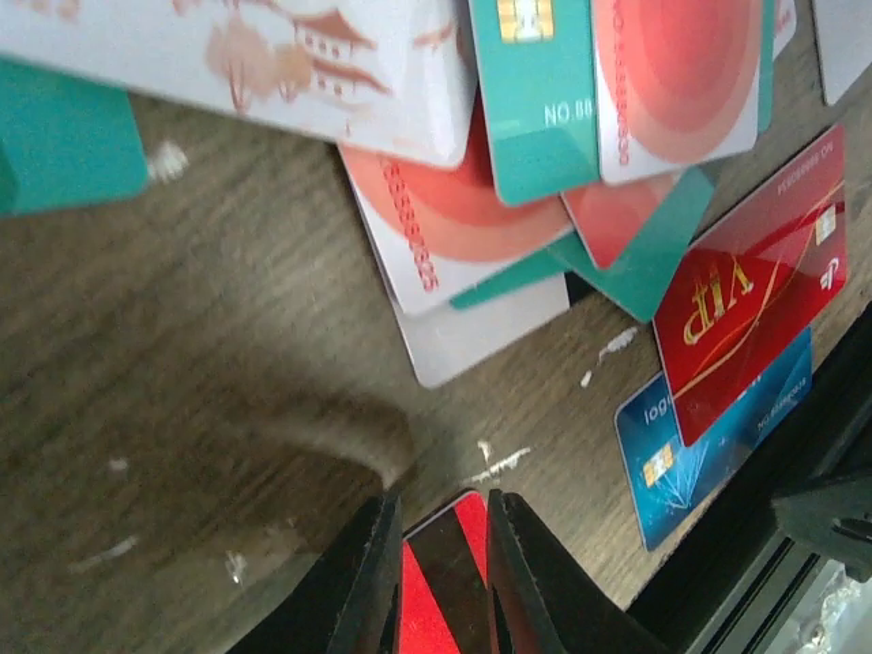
**Question:** For a vector drawn from the red card at x=760, y=273 to the white card at x=368, y=74 in image coordinates, does its horizontal component point left or right?
**Answer:** Left.

**Question:** Would telling the robot to swing its gripper rightward in the camera frame send it away from it or toward it, with respect to the red card at x=760, y=273?
**Answer:** Toward it.

